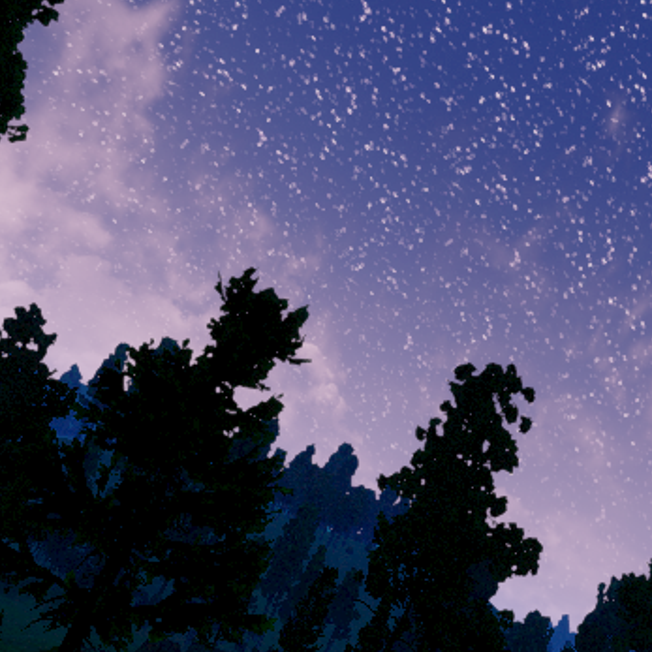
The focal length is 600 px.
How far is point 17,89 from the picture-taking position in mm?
22033

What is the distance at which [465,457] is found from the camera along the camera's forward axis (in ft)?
172

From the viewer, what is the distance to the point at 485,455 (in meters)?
58.2

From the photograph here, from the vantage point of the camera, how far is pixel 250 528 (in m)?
12.7

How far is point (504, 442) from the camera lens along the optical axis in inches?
2010

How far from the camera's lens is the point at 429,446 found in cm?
5656

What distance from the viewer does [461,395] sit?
55616 millimetres

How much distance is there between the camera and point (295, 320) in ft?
43.8
